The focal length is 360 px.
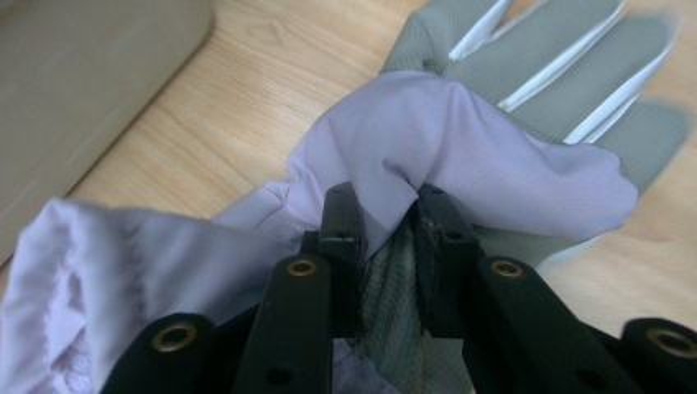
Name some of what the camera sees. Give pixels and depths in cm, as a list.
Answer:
- lilac glove (461, 148): 10.0 cm

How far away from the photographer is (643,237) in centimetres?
14.4

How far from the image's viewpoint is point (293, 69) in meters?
0.176

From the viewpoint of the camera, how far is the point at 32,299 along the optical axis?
97mm

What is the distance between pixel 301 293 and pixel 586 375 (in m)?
0.044

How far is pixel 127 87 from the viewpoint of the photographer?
6.01 inches

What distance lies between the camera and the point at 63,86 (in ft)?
0.418

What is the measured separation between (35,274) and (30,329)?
0.014 metres

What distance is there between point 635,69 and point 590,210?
75 millimetres

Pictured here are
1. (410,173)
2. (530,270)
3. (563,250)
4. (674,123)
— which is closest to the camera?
(530,270)

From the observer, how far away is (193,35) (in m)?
0.169

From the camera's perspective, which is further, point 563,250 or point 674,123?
point 674,123

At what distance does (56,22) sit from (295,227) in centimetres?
10.2

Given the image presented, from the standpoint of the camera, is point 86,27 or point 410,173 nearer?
point 410,173

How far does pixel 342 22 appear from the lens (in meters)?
0.184

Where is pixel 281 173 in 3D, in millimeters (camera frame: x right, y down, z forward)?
(-29, -10, 159)

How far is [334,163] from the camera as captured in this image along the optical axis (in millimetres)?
99

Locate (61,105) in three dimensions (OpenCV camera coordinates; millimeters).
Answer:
(-106, -34, 131)
